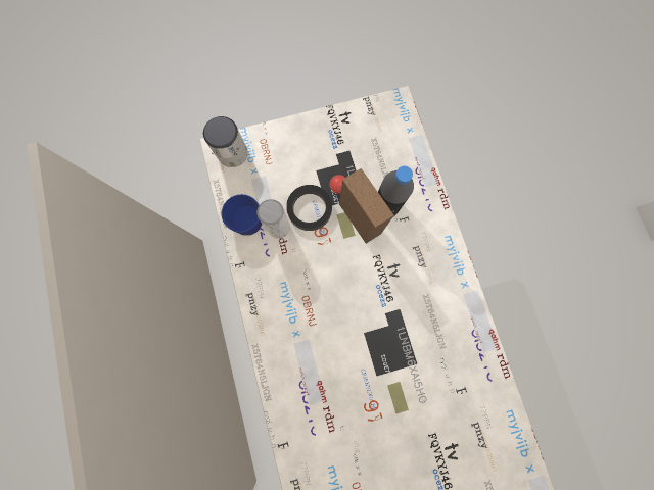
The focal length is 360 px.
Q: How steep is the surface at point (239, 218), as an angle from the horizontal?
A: ~1°.
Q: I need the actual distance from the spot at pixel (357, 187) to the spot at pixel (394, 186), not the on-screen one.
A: ~3 inches.
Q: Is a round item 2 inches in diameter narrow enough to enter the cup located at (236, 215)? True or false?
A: True.
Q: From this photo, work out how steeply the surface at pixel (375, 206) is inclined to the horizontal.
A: ~0°.
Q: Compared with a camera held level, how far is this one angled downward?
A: ~79°.
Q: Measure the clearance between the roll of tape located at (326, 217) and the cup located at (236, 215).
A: ~2 inches.
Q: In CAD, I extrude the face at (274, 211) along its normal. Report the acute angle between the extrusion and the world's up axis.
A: ~0°.
